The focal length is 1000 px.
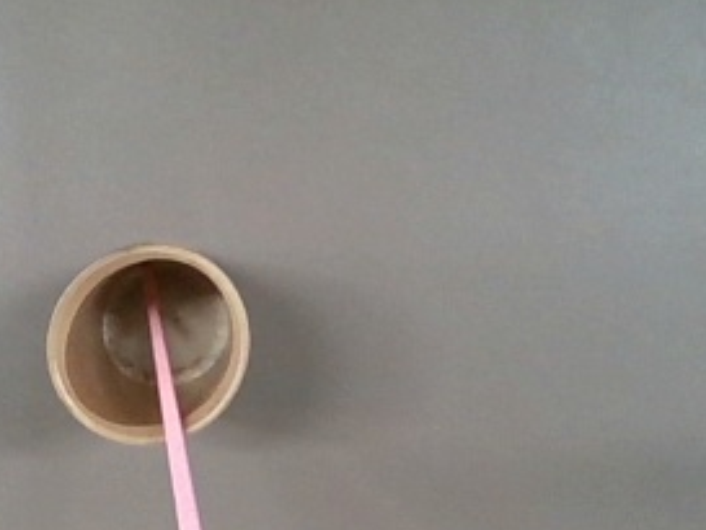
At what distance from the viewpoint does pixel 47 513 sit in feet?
1.678

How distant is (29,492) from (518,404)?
0.868 feet

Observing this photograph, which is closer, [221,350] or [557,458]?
[221,350]

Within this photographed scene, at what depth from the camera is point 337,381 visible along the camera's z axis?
0.530m

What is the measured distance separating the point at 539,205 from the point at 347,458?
0.164 m

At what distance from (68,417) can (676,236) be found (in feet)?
1.080

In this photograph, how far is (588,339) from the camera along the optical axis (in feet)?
1.790

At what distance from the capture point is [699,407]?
554 millimetres

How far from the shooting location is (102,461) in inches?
20.27

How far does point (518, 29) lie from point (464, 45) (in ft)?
0.091

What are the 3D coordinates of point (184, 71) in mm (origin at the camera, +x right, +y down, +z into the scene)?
(-86, -98, 517)

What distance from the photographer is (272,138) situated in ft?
1.716

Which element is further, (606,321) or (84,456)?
(606,321)

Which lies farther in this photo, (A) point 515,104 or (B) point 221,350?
(A) point 515,104

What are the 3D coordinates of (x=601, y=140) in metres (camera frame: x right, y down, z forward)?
(0.123, -0.061, 0.544)

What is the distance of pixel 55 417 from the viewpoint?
511 millimetres

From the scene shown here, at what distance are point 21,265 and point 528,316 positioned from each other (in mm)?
265

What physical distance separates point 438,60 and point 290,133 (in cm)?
8.2

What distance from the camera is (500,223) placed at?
21.19 inches

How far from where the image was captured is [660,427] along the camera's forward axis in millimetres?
552

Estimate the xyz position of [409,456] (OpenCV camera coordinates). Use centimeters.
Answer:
(3.0, 10.2, 53.5)
